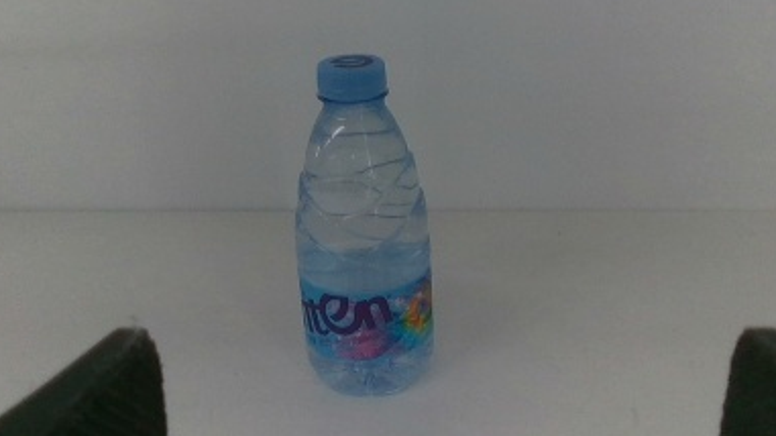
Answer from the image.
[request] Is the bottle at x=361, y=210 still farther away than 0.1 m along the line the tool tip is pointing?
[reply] yes
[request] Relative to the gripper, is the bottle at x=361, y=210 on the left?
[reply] yes
